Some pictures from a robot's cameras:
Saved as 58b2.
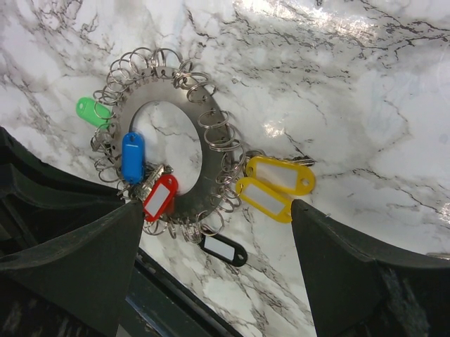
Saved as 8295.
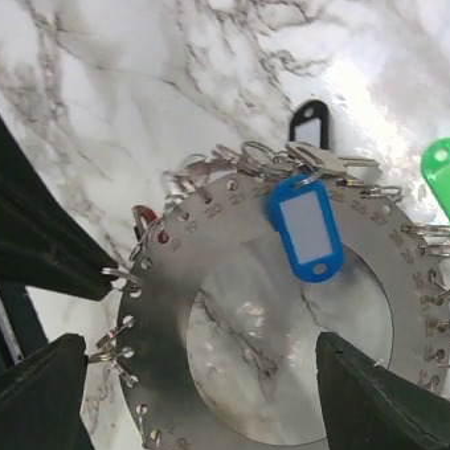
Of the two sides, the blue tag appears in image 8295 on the right.
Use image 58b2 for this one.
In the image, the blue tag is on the left.
